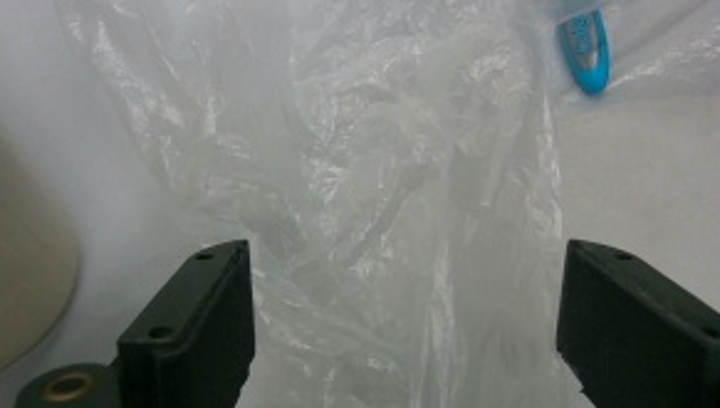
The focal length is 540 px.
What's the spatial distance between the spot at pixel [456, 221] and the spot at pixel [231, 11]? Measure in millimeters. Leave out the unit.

119

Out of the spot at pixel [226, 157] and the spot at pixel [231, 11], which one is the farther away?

spot at pixel [231, 11]

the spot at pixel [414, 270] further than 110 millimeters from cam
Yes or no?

yes

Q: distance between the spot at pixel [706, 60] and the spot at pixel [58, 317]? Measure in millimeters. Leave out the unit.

225

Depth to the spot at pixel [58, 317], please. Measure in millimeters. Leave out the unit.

145

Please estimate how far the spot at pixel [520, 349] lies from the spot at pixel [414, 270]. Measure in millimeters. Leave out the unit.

36

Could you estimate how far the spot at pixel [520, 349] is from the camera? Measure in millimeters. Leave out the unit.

139

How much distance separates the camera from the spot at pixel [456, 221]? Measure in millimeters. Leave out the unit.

159

